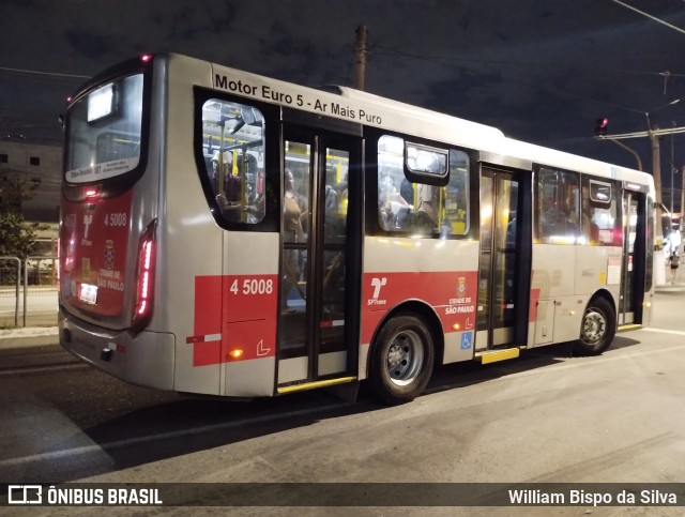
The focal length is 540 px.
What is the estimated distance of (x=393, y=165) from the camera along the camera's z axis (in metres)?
5.73

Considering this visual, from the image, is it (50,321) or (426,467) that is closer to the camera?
(426,467)

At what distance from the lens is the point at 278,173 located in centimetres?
479

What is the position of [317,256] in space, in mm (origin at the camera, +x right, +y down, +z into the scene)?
(-240, -20, 5180)

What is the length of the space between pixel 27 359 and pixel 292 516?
5.75 metres

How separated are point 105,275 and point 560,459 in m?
4.14

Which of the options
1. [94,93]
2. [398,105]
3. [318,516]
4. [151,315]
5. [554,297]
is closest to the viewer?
[318,516]

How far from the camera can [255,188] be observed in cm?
466

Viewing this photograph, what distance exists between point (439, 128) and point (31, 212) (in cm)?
4103

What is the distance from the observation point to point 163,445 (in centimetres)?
459

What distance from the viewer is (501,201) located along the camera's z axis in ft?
23.5

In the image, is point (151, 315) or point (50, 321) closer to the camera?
point (151, 315)

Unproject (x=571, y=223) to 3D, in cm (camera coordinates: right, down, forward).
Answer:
(339, -52, 807)

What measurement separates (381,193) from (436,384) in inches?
108

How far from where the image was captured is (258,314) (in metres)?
4.65

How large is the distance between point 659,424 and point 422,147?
3780 mm

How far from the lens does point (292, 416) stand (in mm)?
5453

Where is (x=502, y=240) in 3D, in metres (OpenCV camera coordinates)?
(2.13, -0.24, 7.21)

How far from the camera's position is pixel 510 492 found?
392 cm

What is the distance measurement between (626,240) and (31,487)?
9.15 m

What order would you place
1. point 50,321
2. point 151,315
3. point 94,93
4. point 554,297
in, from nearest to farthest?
point 151,315 → point 94,93 → point 554,297 → point 50,321

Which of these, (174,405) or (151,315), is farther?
(174,405)

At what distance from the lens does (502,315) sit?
286 inches
